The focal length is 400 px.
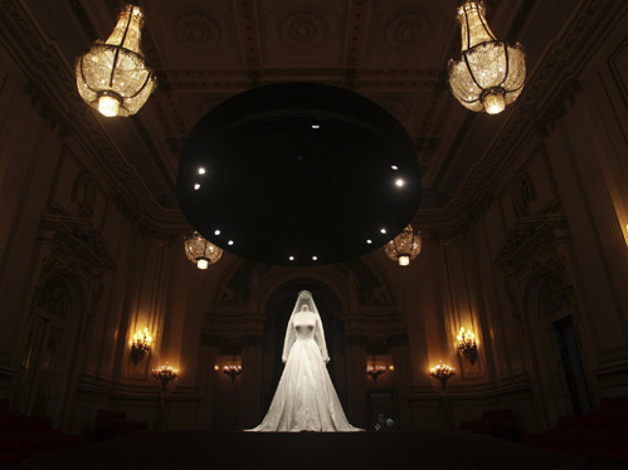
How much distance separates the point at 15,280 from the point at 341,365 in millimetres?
10002

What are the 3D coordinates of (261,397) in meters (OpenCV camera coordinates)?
(-1.54, 4.74, 11.63)

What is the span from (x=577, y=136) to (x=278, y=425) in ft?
21.9

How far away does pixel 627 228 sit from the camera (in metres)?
5.72

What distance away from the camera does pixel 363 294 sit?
13.1 meters

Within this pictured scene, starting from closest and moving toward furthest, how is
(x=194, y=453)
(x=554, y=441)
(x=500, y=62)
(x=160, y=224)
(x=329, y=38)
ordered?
(x=194, y=453) → (x=500, y=62) → (x=554, y=441) → (x=329, y=38) → (x=160, y=224)

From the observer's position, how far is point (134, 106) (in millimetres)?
3422

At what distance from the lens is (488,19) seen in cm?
701

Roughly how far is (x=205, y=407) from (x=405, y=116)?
9.11 metres

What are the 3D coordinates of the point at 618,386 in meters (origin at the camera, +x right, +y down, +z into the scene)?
(4.32, 2.15, 5.79)

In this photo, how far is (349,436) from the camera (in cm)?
115

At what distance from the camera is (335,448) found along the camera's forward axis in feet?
3.38

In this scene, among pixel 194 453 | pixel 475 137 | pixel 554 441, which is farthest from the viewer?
pixel 475 137

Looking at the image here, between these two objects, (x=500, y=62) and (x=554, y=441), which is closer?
(x=500, y=62)

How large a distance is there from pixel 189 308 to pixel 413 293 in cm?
644

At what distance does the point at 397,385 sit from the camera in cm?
1161

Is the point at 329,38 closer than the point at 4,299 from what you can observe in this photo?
No

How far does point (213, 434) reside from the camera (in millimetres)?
1122

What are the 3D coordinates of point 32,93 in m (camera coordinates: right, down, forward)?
(-4.82, -2.42, 6.75)

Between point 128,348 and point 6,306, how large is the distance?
4.18m

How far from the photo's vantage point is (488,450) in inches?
38.3

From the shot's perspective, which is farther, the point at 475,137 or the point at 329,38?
the point at 475,137

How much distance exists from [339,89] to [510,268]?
843cm
